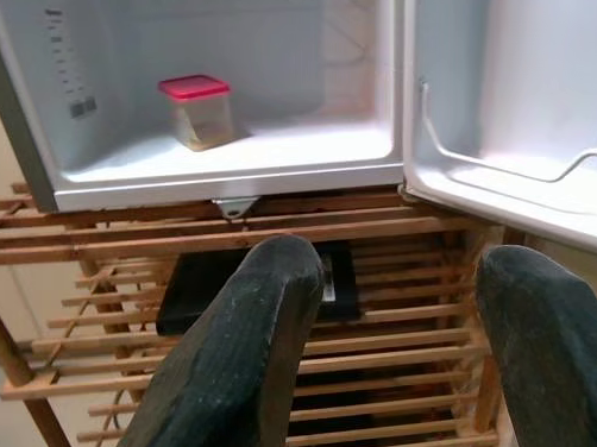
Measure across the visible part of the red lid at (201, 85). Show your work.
Real size ≈ 6.8 cm
Edges: (164, 91), (225, 82)
Size in the image = √((225 − 164)² + (91 − 82)²) = 62 px
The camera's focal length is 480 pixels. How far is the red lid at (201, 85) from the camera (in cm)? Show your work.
Depth = focal length × real size ÷ size in the image = 480 × 6.8 ÷ 62 = 52.6 cm
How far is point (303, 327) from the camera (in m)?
0.09
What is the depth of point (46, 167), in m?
0.49
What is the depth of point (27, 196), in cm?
55.5
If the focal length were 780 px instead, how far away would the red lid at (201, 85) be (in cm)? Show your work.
Depth = focal length × real size ÷ size in the image = 780 × 6.8 ÷ 62 = 85.5 cm
